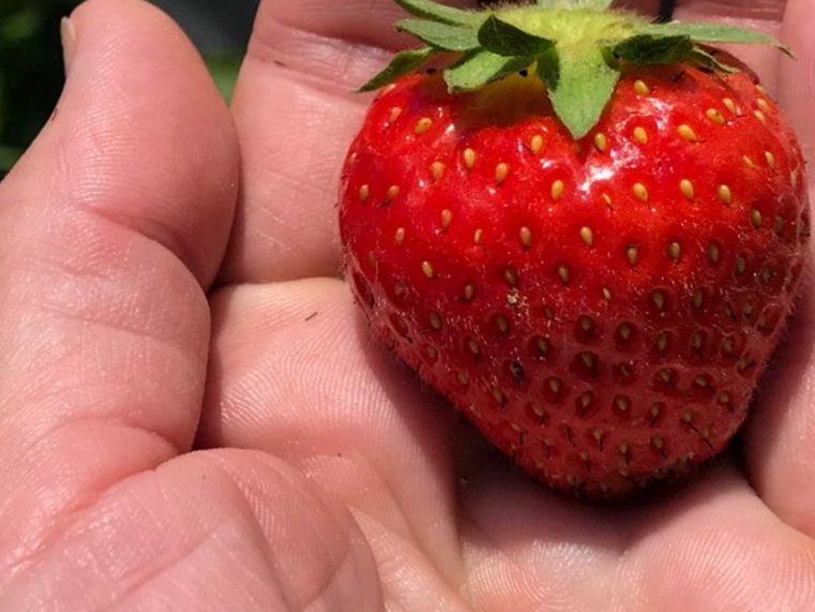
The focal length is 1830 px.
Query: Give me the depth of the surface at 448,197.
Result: Approx. 190 mm.
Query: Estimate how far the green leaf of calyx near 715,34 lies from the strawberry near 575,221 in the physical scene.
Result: Approx. 27 mm.
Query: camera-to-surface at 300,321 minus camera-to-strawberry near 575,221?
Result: Approx. 32 mm.
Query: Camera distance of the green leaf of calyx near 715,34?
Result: Approx. 195 mm.
